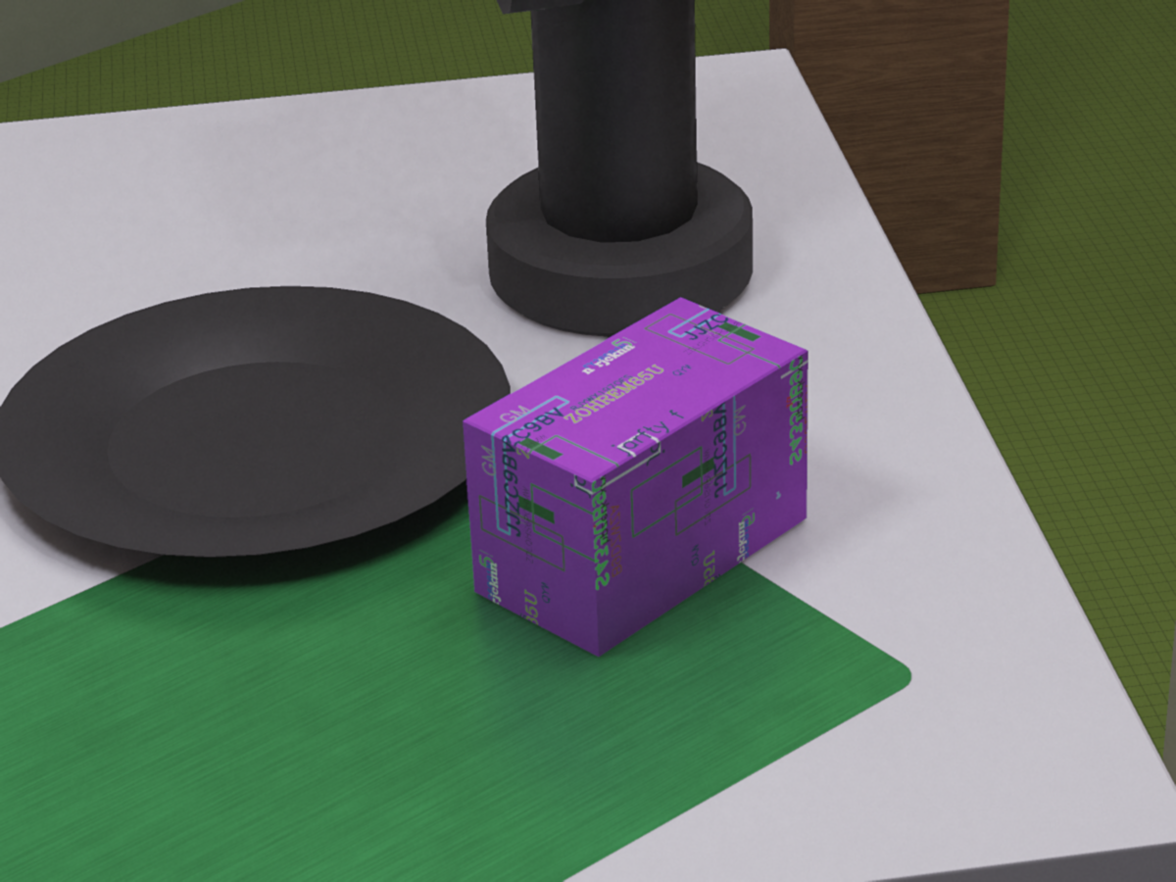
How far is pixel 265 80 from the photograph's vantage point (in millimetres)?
3598

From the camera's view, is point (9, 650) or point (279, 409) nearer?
point (9, 650)

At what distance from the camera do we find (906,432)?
3.749ft

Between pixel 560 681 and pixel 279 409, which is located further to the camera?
pixel 279 409

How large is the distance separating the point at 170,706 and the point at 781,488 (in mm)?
245

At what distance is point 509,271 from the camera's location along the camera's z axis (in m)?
1.225

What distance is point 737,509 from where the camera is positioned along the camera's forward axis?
1051 millimetres

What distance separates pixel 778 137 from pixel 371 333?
0.277 m

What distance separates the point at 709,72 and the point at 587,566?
0.511 meters

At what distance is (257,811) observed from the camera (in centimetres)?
95.0

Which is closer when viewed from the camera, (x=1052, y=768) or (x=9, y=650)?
(x=1052, y=768)

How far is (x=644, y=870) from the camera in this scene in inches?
36.14

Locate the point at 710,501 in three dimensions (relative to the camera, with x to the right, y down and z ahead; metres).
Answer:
(0.045, 0.022, 1.036)

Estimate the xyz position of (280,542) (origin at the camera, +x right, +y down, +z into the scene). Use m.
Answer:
(-0.116, 0.038, 1.061)

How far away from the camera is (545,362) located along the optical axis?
120.1 cm

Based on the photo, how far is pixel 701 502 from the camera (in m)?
1.031

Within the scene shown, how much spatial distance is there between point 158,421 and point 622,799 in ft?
1.027
